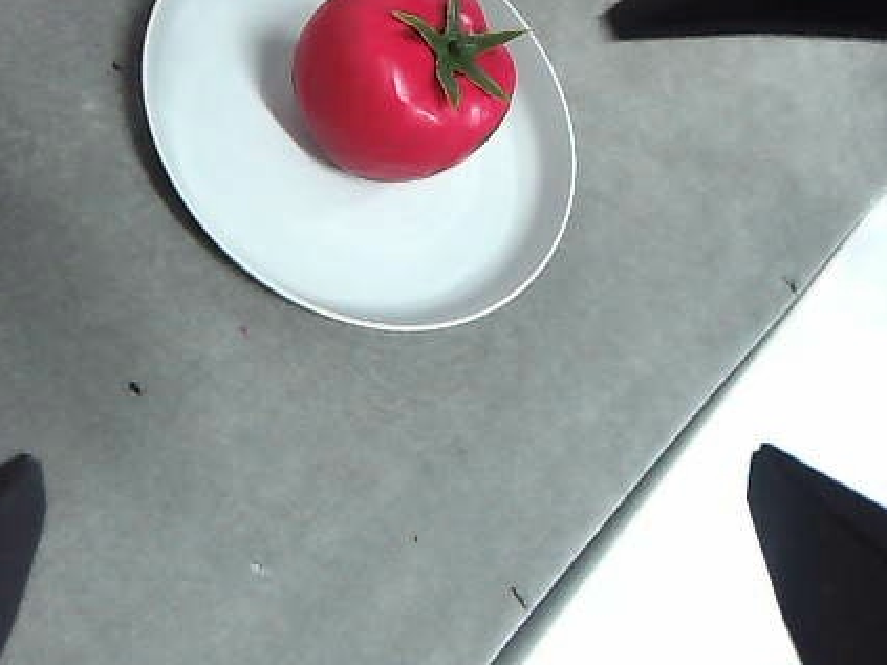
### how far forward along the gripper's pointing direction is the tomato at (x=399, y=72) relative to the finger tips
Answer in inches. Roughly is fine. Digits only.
9

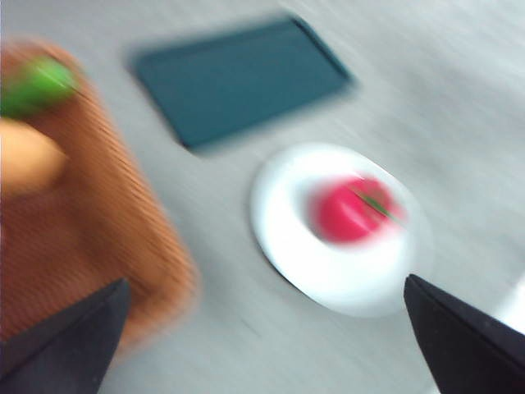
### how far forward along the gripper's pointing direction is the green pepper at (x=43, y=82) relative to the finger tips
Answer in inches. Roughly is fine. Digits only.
9

